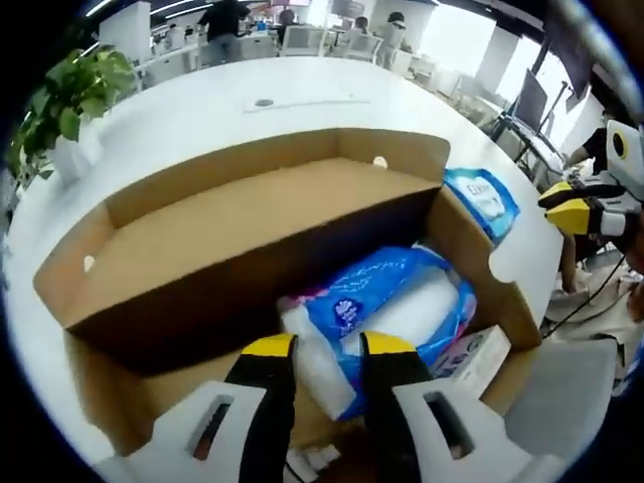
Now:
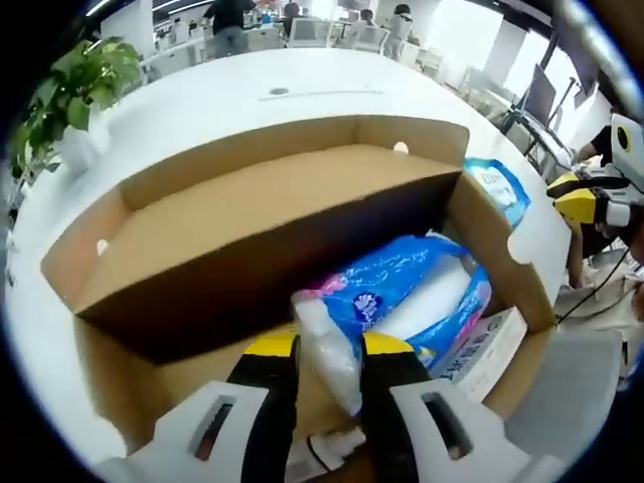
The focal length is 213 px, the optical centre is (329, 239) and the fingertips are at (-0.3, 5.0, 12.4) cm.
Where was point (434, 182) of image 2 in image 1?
[412, 199]
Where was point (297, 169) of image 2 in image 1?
[279, 184]
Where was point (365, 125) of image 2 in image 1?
[345, 138]
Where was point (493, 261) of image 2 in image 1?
[476, 275]
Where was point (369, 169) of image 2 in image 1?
[349, 185]
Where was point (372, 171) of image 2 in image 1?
[352, 187]
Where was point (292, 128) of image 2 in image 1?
[275, 142]
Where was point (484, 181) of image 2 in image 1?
[470, 192]
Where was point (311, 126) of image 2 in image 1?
[293, 140]
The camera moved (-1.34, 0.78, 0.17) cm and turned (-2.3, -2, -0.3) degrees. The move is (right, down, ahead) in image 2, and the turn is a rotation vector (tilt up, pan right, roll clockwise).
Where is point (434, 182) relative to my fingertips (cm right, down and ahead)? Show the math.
Match in image 1: (412, 199)
Lens distortion: too large to triangulate
Depth by eye ~ 13.2 cm
Right of the camera ~ 7.3 cm
Down from the camera ~ -4.0 cm
From the fingertips = (right, down, depth) - fingertips = (7.3, -4.0, 13.2) - (-0.3, 5.0, 12.4) = (7.6, -9.0, 0.8) cm
Between the fingers? no
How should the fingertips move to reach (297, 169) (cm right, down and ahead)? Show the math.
Match in image 1: (279, 184)
Lens distortion: too large to triangulate
Depth by eye ~ 16.5 cm
Right of the camera ~ -2.6 cm
Down from the camera ~ -5.7 cm
From the fingertips = (right, down, depth) - fingertips = (-2.6, -5.7, 16.5) - (-0.3, 5.0, 12.4) = (-2.3, -10.7, 4.1) cm
Between the fingers? no
